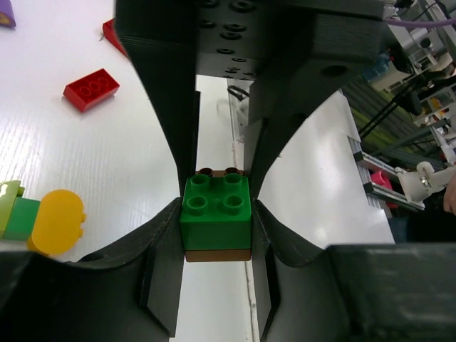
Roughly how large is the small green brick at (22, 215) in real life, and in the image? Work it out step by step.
True span ~ 3.6 cm
Edge pixels: (15, 239), (28, 200)
Span in pixels = sqrt((28 - 15)**2 + (239 - 200)**2) = 41 px
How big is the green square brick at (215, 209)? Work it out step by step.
True span ~ 3.5 cm
Edge pixels: (215, 178), (216, 249)
Span in pixels = sqrt((216 - 215)**2 + (249 - 178)**2) = 71 px
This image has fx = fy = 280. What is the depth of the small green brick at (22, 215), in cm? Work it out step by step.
Distance from the camera = focal length * true span / span in pixels = 280 * 3.6 / 41 = 24.6 cm
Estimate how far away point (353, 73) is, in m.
0.086
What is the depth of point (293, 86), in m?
0.096
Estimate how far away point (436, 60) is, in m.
4.323
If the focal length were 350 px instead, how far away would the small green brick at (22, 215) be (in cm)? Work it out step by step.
Distance from the camera = focal length * true span / span in pixels = 350 * 3.6 / 41 = 30.7 cm
